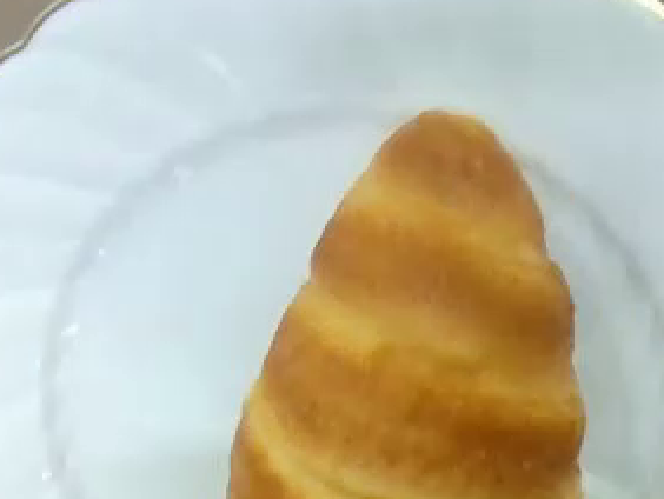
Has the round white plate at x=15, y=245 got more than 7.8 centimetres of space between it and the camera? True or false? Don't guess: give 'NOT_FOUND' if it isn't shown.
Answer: true
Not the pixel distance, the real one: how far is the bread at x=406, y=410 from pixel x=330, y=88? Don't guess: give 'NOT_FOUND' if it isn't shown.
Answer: approximately 6.4 centimetres
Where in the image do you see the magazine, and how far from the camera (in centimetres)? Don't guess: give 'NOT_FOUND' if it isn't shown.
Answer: NOT_FOUND
